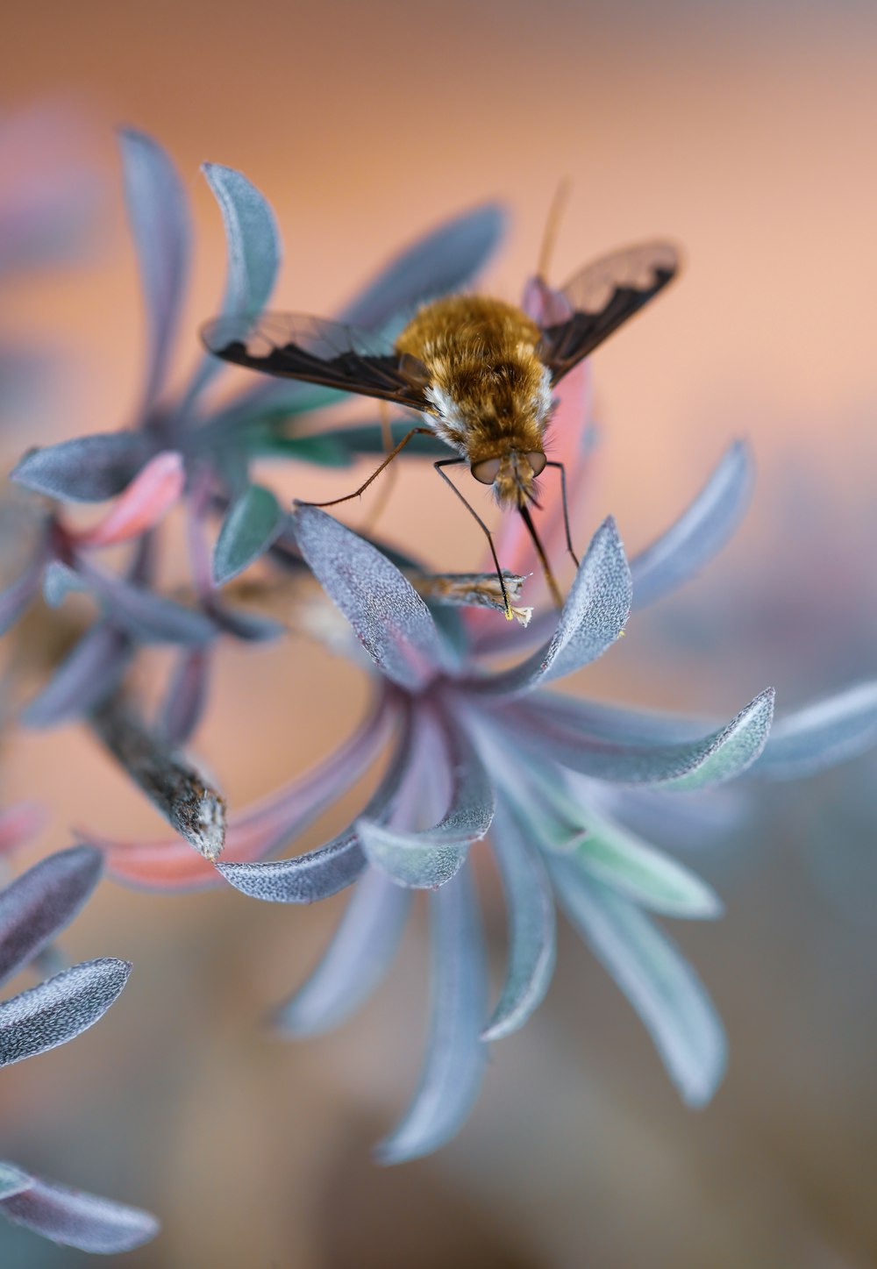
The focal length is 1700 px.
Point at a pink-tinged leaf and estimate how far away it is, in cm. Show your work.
Pixel: (253, 821)
Edge pixels: (125, 882), (392, 715)
Size in the image = √((392 - 125)² + (882 - 715)²) = 315 px
Actual size ≈ 1.5 cm
Distance from the camera = focal length × actual size / size in the image = 1700 × 1.5 / 315 = 8.1 cm
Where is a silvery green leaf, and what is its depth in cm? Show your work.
Pixel: (448, 1028)
Edge pixels: (428, 1152), (468, 868)
Size in the image = √((468 - 428)² + (1152 - 868)²) = 287 px
Actual size ≈ 1.4 cm
Distance from the camera = focal length × actual size / size in the image = 1700 × 1.4 / 287 = 8.3 cm
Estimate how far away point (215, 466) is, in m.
0.084
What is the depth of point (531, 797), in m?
0.079
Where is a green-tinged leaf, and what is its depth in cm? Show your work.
Pixel: (647, 980)
Edge pixels: (559, 856), (718, 1081)
Size in the image = √((718 - 559)² + (1081 - 856)²) = 276 px
Actual size ≈ 1.4 cm
Distance from the camera = focal length × actual size / size in the image = 1700 × 1.4 / 276 = 8.6 cm
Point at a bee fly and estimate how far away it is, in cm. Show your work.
Pixel: (465, 372)
Edge pixels: (210, 349), (674, 273)
Size in the image = √((674 - 210)² + (349 - 273)²) = 470 px
Actual size ≈ 2.1 cm
Distance from the camera = focal length × actual size / size in the image = 1700 × 2.1 / 470 = 7.6 cm
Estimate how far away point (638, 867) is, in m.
0.079
